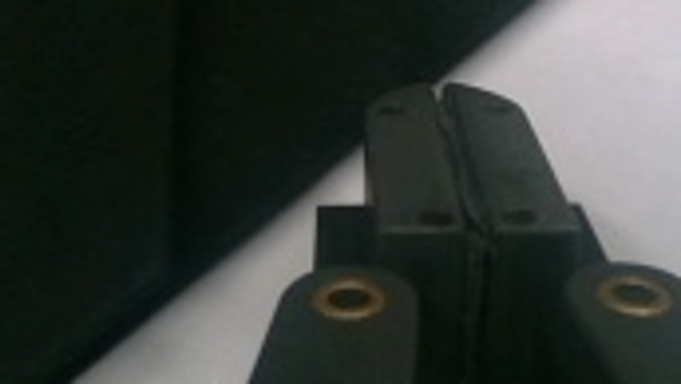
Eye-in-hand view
[request] How much farther away does the point at [188, 298] sit than the point at [548, 342]? Roughly is fine. Write numbers in words.
[reply] Thirty-seven millimetres
[request] How much farther away does the point at [53, 350] sit than the point at [358, 247]? Roughly is fine. Write numbers in words.
[reply] Twenty-two millimetres
[request] How much farther away does the point at [536, 104] sit than the panel near [37, 77]? Roughly is fine. Write numbers in words.
[reply] Twenty-one millimetres
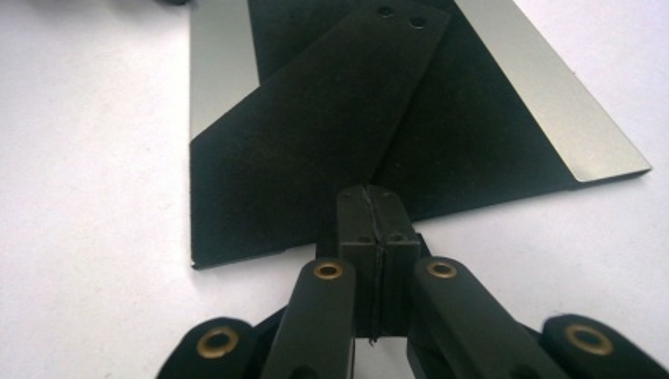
[request] How much farther away does the point at [44, 62] sit than the point at [286, 213]? Roughly is fine. Write numbers in words.
[reply] Sixty-three millimetres
[request] How much farther away does the point at [586, 78] sit than the point at [633, 225]? Roughly is fine. Write numbers in words.
[reply] Thirty-six millimetres
[request] How much farther away does the point at [303, 84] sit than the panel near [316, 142]? Roughly is fine. Write numbers in words.
[reply] Twenty-five millimetres
